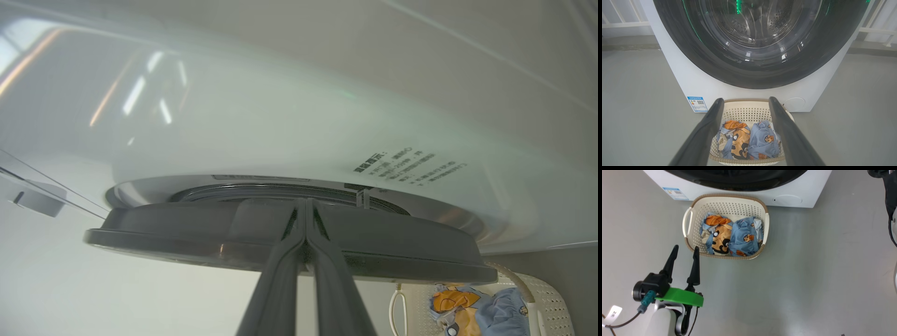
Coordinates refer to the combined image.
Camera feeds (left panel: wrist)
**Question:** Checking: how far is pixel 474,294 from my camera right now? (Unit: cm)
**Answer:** 42.1 cm or so.

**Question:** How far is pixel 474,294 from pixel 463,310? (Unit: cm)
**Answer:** About 3.9 cm.

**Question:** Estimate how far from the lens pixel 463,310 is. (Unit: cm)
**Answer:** Somewhere near 42.6 cm.

